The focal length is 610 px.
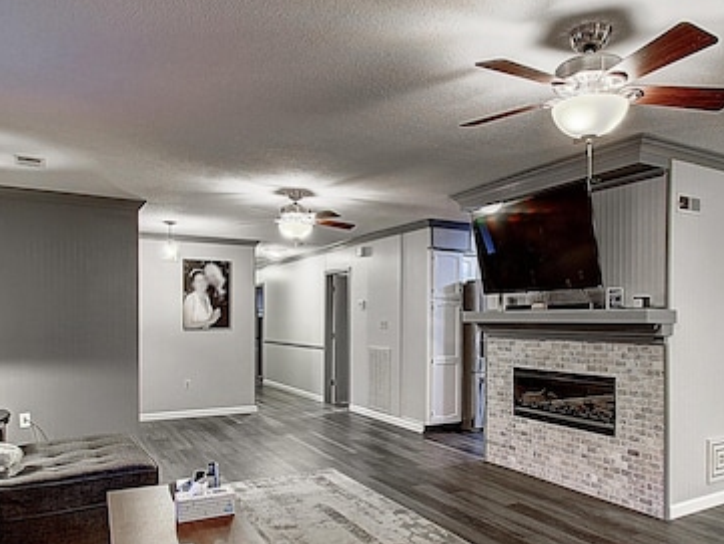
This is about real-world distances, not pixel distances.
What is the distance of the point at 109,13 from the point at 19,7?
303 millimetres

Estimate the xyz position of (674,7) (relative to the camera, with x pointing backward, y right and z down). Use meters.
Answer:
(-2.22, 1.14, -0.95)

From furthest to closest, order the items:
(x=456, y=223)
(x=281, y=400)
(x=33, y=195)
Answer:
(x=281, y=400)
(x=456, y=223)
(x=33, y=195)

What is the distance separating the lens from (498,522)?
3.76 meters

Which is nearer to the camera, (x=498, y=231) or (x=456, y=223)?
(x=498, y=231)

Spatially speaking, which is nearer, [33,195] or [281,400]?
[33,195]

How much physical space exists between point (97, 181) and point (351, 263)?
13.2ft

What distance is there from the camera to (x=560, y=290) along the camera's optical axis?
433cm

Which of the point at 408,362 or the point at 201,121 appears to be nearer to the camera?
the point at 201,121

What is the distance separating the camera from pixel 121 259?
6.10m

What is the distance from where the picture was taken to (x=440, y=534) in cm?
354

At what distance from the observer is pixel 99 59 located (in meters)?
2.81

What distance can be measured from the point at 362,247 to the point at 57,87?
5488 mm

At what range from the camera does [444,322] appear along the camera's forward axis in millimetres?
6998

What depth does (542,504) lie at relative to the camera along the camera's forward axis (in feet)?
13.5

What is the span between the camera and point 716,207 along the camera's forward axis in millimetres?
4169

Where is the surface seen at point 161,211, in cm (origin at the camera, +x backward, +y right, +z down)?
(-654, -203, -59)

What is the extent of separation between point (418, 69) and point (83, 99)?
1724mm

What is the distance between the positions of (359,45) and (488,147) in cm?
168

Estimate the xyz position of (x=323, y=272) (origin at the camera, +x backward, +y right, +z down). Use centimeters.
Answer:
(-951, -56, 3)

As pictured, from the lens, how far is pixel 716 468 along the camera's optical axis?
403 centimetres

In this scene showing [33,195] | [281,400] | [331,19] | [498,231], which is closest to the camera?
[331,19]

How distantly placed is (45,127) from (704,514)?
15.8 feet
